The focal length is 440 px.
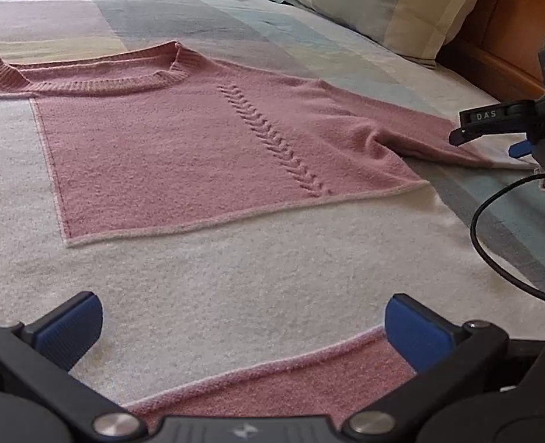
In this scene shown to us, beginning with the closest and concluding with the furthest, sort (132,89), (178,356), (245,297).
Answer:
1. (178,356)
2. (245,297)
3. (132,89)

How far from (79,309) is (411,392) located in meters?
0.099

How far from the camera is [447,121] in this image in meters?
0.545

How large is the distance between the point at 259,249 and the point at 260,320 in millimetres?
51

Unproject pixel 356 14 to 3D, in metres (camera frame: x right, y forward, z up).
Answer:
(0.192, 0.877, 0.453)

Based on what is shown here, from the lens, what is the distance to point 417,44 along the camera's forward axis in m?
0.818

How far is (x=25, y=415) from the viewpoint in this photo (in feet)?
0.190

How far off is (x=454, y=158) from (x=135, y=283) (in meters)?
0.355

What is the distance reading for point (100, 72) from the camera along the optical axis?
1.317 feet

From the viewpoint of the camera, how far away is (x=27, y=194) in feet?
0.770

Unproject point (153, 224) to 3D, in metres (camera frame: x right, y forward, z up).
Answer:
(-0.068, 0.246, -0.002)

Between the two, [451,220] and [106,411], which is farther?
[451,220]

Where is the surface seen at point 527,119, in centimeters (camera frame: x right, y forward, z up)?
(25.6, 37.3, 9.7)

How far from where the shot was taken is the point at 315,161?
34.8 centimetres

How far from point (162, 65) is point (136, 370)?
36.0 centimetres

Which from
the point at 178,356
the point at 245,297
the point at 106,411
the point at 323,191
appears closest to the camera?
the point at 106,411

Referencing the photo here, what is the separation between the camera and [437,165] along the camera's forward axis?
0.427 m

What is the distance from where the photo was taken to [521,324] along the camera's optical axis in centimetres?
25.4

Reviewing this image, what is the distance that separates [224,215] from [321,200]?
75mm

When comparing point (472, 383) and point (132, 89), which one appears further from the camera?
point (132, 89)

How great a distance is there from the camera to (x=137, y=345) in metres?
0.180

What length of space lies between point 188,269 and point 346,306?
0.286 feet

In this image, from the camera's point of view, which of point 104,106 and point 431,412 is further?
point 104,106
